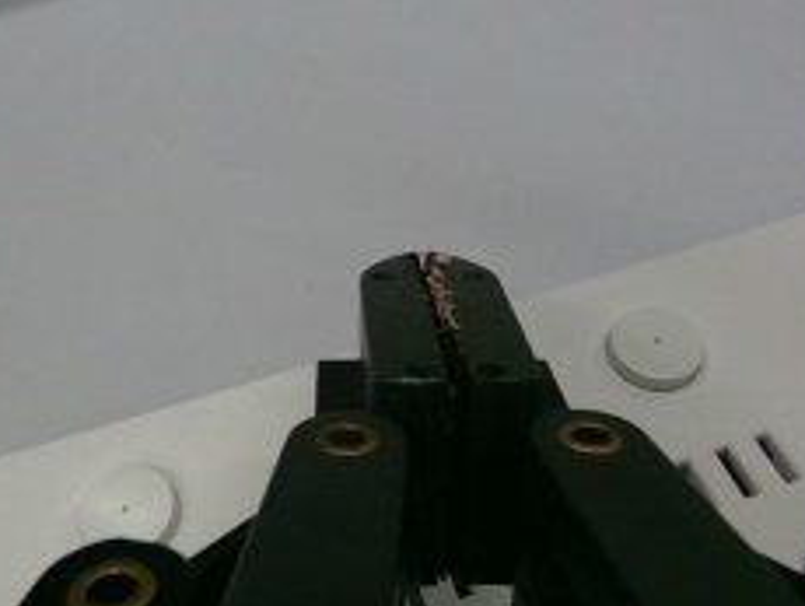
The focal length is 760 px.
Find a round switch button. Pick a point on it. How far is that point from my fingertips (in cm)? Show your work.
Where the fingertips would meet: pixel (419, 345), depth ≈ 11.2 cm
Round switch button: pixel (656, 348), depth ≈ 11.8 cm
Ahead = object depth - fingertip depth = 11.8 - 11.2 = 0.6 cm
Right of the fingertips ≈ 3.7 cm
Down from the fingertips ≈ 0.1 cm
Distance = sqrt(ahead^2 + right^2 + down^2) = sqrt(0.6^2 + 3.7^2 + 0.1^2) = 3.7 cm
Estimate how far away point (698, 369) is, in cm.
11.6
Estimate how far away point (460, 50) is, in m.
0.225
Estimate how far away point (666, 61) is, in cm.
21.4
